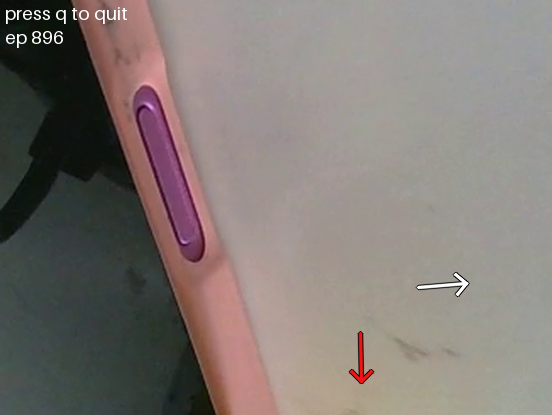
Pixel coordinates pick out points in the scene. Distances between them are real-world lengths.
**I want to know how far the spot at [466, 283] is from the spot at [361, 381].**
Just about 0.8 in.

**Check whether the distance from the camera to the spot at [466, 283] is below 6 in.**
Yes.

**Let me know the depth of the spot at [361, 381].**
I'd say 3.3 in.

